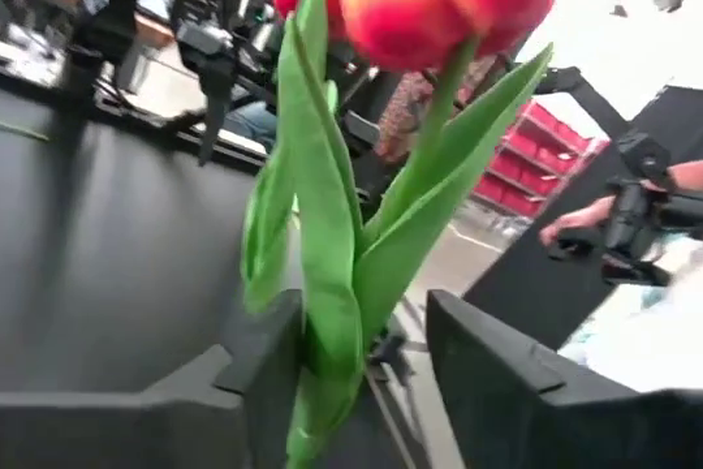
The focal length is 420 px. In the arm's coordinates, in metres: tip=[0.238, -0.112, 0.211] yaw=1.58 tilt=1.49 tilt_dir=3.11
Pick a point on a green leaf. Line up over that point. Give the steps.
Green leaf: pixel (324, 352)
Going straight down, the gripper lands at: (369, 311)
Offset right in the image ≈ -0.008 m
Offset up in the image ≈ -0.010 m
Image right, in the arm's axes = (cos(yaw), sin(yaw)) = (cos(1.58), sin(1.58)) = (-0.009, 1.000)
Image up, in the arm's axes = (-sin(yaw), cos(yaw)) = (-1.000, -0.009)
Move = offset right * image right + offset up * image up = -0.008 * (-0.009, 1.000) + (-0.010) * (-1.000, -0.009) = (0.010, -0.008) m
Goal = tip + move = (0.238, -0.112) + (0.010, -0.008) = (0.248, -0.120) m
Length of the move = sqrt(0.010^2 + (-0.008)^2) = 0.013 m
Lined up already (within 0.02 m)? 0.013 < 0.02, so yes
